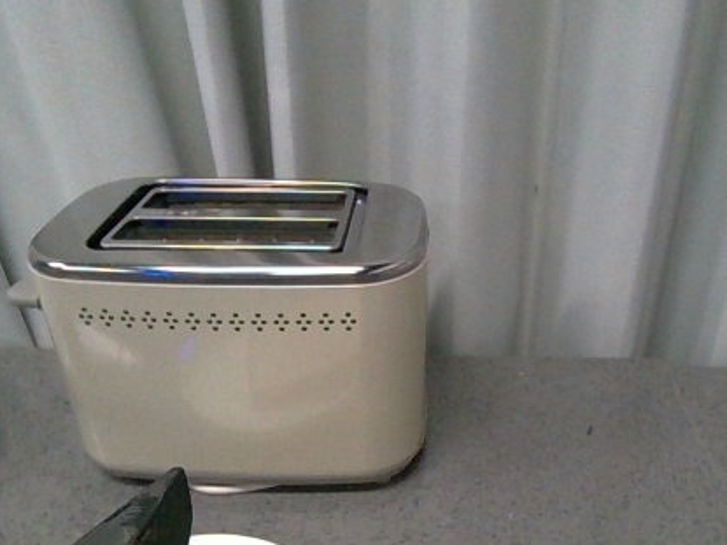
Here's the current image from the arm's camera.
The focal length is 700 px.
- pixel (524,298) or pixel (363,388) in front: Pixel (363,388)
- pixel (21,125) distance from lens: 61.9 cm
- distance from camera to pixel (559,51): 57.3 cm
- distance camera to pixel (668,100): 52.5 cm
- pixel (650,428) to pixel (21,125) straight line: 58.1 cm
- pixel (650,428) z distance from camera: 53.9 cm
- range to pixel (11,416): 58.6 cm
